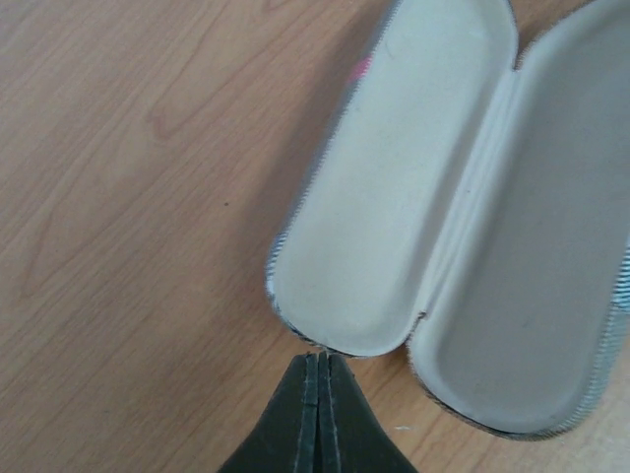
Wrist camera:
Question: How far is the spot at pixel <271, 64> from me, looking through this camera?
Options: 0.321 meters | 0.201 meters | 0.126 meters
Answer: 0.201 meters

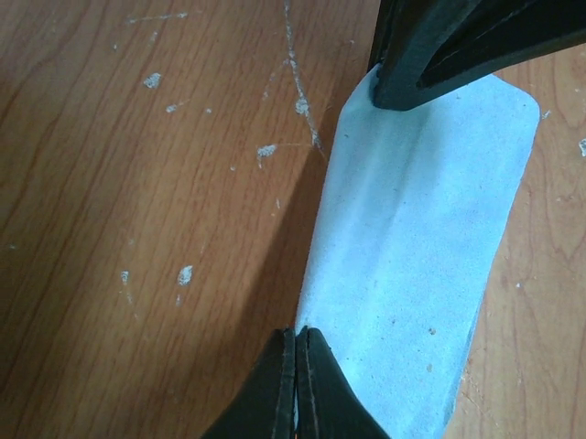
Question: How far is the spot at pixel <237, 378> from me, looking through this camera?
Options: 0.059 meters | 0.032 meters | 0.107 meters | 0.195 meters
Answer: 0.107 meters

